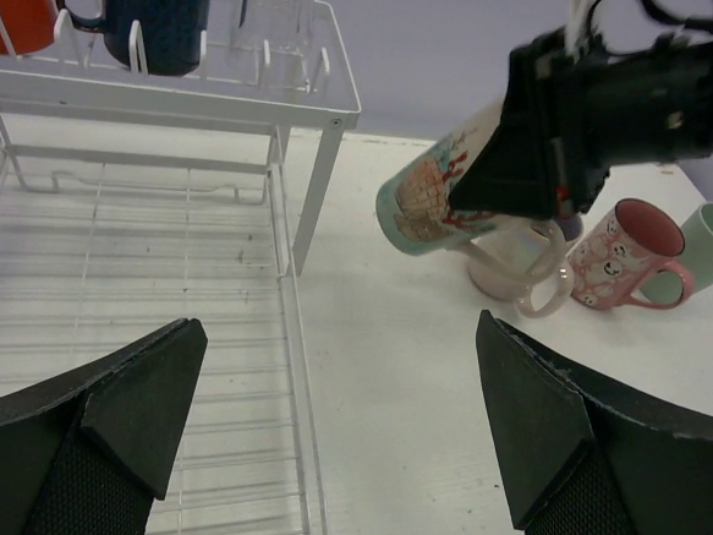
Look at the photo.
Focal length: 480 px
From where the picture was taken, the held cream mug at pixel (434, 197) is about 14 in away.
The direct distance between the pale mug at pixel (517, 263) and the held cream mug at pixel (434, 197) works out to 8 in.
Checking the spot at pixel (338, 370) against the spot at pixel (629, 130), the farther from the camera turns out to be the spot at pixel (338, 370).
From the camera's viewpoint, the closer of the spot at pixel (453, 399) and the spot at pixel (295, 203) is the spot at pixel (453, 399).
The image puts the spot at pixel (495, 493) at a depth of 17 in.
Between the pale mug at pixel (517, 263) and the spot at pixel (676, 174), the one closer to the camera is the pale mug at pixel (517, 263).
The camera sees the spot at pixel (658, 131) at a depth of 9 in.
